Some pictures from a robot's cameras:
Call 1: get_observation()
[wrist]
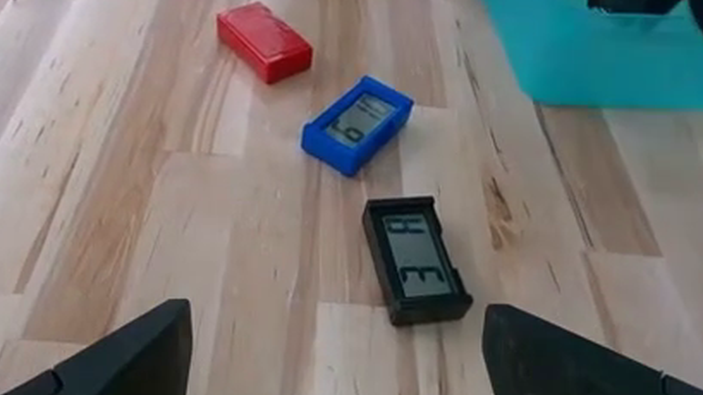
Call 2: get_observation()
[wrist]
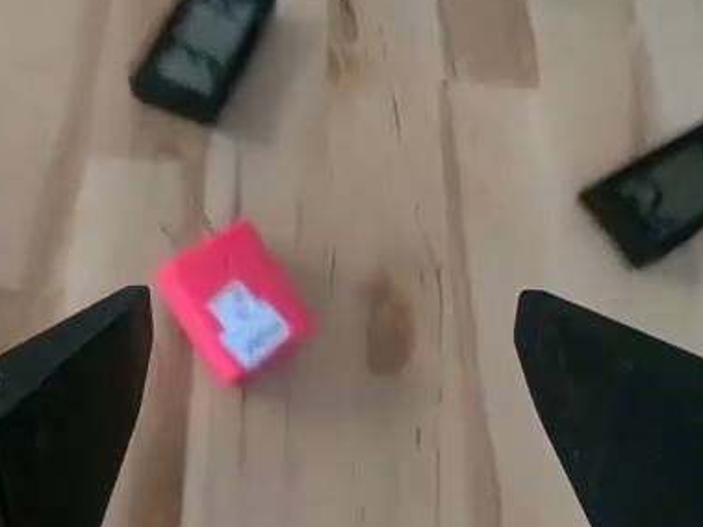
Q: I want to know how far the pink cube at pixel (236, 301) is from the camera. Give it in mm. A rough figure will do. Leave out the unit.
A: 170
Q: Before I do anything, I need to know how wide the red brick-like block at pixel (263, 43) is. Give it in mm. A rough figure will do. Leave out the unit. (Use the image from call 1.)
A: 37
